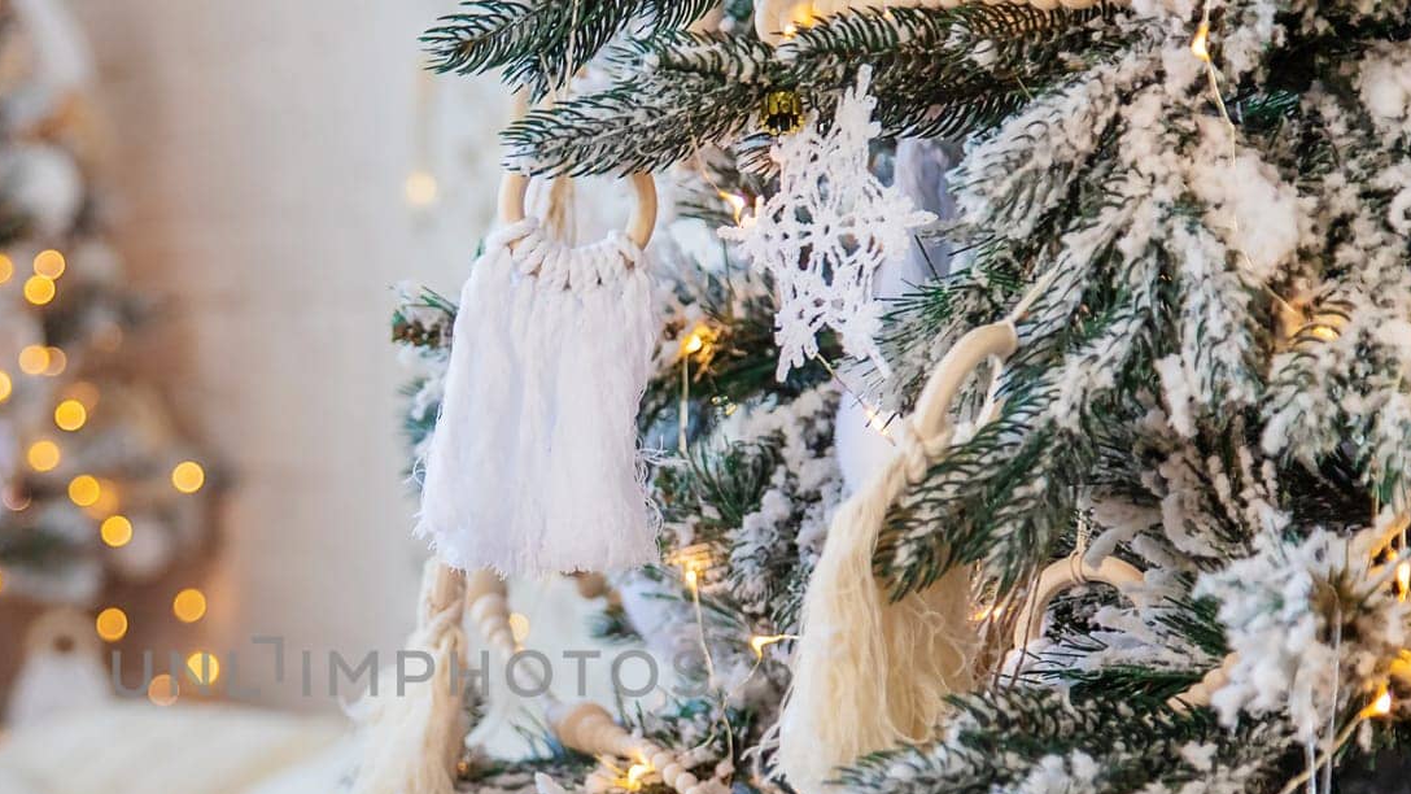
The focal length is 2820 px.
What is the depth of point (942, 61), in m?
0.936
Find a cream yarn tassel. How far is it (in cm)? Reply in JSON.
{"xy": [872, 632], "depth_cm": 89.7}
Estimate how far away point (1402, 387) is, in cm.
84.1
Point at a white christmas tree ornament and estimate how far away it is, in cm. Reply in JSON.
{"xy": [828, 231], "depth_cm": 96.9}
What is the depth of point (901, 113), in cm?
96.5
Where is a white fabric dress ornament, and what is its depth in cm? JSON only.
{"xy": [544, 410], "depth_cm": 97.9}
